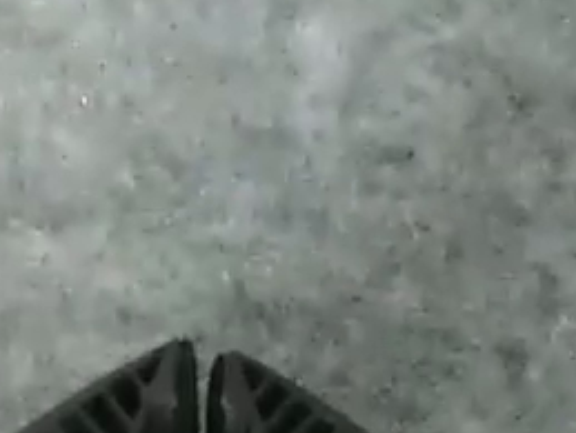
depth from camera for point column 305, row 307 147 mm
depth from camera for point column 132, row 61 151 mm
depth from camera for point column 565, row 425 151 mm
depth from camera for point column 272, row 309 146 mm
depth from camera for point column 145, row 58 152 mm
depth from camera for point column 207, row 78 152 mm
